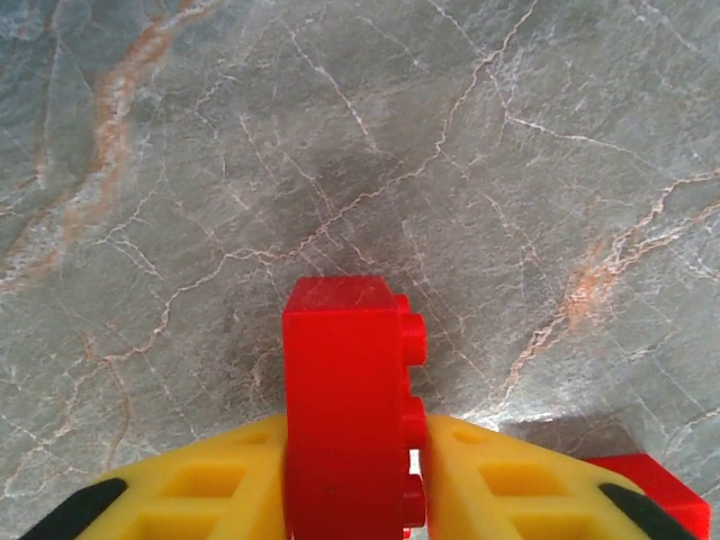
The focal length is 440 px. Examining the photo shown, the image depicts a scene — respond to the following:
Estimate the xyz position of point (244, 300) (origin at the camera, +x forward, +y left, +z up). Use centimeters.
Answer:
(10.1, 2.5, -0.7)

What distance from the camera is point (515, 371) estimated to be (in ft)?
0.348

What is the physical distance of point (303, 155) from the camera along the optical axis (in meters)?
0.096

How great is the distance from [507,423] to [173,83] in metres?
0.109

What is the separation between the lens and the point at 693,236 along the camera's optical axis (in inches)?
4.04

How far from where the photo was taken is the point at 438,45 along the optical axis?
0.308 feet

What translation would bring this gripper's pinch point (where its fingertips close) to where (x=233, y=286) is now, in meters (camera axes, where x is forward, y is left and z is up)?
(0.007, 0.029, 0.031)

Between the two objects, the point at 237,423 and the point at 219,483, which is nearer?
the point at 219,483

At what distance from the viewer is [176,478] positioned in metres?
0.066

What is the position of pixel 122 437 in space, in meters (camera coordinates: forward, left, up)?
(0.105, 0.056, -0.040)

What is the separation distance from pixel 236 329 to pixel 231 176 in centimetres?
3.5

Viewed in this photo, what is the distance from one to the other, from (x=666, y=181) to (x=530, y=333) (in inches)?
1.83

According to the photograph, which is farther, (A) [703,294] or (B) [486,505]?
(A) [703,294]

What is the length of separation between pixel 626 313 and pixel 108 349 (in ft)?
0.400

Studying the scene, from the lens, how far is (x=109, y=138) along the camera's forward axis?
0.309 ft

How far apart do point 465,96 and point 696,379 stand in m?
0.090

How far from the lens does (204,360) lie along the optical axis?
0.337 ft

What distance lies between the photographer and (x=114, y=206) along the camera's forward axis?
0.316 ft

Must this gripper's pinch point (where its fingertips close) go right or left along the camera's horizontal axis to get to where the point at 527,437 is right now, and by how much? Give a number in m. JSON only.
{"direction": "right", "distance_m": 0.042}

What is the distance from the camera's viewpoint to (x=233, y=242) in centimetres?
9.9

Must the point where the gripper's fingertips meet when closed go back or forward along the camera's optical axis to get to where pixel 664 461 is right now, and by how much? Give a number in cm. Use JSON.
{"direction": "forward", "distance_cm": 1.8}

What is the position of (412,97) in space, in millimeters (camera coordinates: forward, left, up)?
(95, -12, 38)

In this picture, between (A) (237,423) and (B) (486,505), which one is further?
(A) (237,423)

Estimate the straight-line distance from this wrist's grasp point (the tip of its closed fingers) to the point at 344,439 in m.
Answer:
0.022
